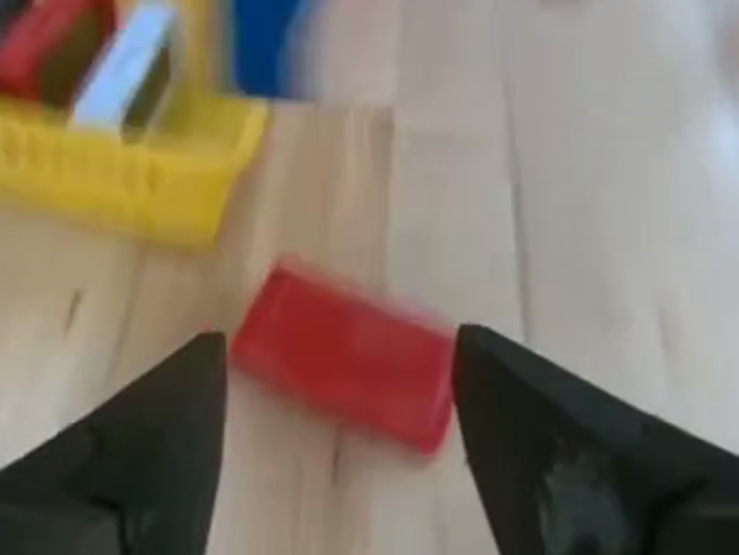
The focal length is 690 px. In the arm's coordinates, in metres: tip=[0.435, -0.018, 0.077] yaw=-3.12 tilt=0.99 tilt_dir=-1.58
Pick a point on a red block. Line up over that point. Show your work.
Red block: pixel (347, 355)
Where the gripper would land: (310, 510)
Gap right in the image: about 0.010 m
Gap up in the image: about 0.037 m
Image right, in the arm's axes = (cos(yaw), sin(yaw)) = (cos(-3.12), sin(-3.12)) = (-1.000, -0.022)
Image up, in the arm's axes = (-sin(yaw), cos(yaw)) = (0.022, -1.000)
Move = gap right * image right + gap up * image up = 0.010 * (-1.000, -0.022) + 0.037 * (0.022, -1.000) = (-0.009, -0.037) m
Target = tip + move = (0.435, -0.018) + (-0.009, -0.037) = (0.426, -0.055) m
Distance to move = sqrt((-0.009)^2 + (-0.037)^2) = 0.038 m
Lined up before the move (within 0.02 m)? 0.038 >= 0.02, so no
